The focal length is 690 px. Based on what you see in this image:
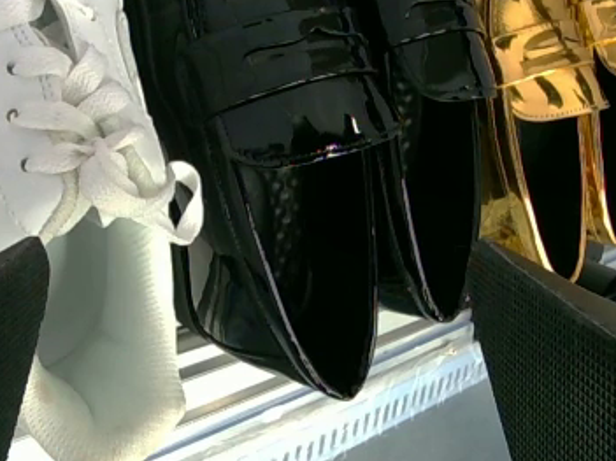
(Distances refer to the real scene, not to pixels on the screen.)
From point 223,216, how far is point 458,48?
13.1 centimetres

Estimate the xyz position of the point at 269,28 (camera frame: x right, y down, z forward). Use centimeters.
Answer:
(-1.5, -7.7, 25.7)

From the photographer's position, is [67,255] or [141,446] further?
[67,255]

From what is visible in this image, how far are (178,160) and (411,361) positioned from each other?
322 mm

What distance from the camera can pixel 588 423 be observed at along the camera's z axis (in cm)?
10.0

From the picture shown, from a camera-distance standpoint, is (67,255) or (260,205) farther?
(260,205)

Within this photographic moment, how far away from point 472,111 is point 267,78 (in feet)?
0.474

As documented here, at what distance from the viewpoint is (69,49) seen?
0.184 meters

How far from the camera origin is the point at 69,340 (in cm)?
26.0

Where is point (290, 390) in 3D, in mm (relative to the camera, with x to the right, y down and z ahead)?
(-12, 102, 454)

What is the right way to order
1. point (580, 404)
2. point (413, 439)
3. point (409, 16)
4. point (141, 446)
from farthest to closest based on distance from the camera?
point (413, 439), point (409, 16), point (141, 446), point (580, 404)

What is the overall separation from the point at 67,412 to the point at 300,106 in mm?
135

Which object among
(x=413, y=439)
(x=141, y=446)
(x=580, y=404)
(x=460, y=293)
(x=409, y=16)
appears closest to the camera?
(x=580, y=404)

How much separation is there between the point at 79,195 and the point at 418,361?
41.1 centimetres

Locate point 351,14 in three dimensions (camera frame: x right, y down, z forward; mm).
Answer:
(18, -88, 277)

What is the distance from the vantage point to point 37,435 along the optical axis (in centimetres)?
21.3

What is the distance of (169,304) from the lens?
24.7cm

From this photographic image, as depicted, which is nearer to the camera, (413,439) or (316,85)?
(316,85)

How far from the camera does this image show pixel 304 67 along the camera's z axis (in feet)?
0.855

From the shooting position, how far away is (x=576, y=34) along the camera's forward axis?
1.357ft

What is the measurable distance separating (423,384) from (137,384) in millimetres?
367

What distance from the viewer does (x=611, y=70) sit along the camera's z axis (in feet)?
1.399

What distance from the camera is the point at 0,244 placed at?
18.4cm
